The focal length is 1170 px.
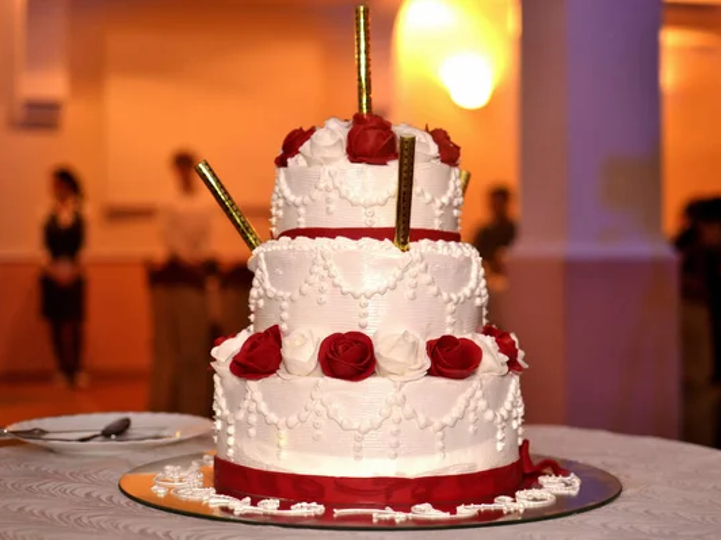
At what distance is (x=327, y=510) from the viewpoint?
1780 millimetres

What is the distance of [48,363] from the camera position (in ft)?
37.4

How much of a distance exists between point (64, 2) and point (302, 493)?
942 cm

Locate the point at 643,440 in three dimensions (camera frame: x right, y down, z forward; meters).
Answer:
(0.63, 0.38, 2.60)

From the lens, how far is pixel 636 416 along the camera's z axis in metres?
5.59

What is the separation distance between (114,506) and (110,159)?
32.9 feet

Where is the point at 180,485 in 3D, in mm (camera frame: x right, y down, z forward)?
(-303, 364, 1974)

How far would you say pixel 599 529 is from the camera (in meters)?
1.64

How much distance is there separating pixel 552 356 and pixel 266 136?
6.95 metres

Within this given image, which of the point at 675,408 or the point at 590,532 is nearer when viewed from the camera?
the point at 590,532

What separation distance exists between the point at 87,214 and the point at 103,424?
8338 mm

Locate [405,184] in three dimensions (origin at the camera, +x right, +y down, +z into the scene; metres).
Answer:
(0.07, -0.14, 1.90)

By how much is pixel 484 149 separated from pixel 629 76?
22.3 feet

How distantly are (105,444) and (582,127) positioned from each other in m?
3.75

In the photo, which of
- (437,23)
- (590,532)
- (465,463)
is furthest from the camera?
(437,23)

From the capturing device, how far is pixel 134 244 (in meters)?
11.7

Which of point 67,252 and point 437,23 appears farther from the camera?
point 437,23

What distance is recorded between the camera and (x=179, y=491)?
1.91 m

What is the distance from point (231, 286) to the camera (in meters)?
6.59

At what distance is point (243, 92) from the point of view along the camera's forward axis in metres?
12.1

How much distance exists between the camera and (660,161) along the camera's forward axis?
572cm

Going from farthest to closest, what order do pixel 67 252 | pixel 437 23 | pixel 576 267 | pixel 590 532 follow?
pixel 437 23
pixel 67 252
pixel 576 267
pixel 590 532

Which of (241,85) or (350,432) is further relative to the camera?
(241,85)
